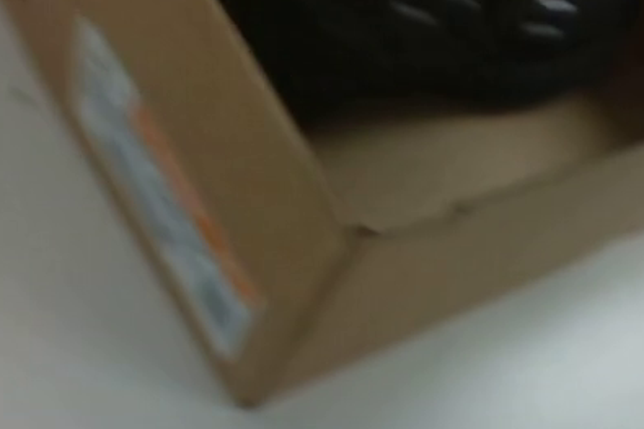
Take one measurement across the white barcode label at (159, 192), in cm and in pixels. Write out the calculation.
Real span: about 11.8 cm
Endpoints: (76, 51), (245, 339)
Span in the image = sqrt((245 - 76)^2 + (339 - 51)^2) = 334 px
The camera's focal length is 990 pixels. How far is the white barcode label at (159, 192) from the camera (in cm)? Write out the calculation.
Distance = focal length * real span / span in the image = 990 * 11.8 / 334 = 35.0 cm
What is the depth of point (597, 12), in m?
0.461
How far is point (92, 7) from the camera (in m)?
0.324
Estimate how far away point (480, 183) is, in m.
0.450
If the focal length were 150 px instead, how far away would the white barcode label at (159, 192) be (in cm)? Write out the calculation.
Distance = focal length * real span / span in the image = 150 * 11.8 / 334 = 5.3 cm
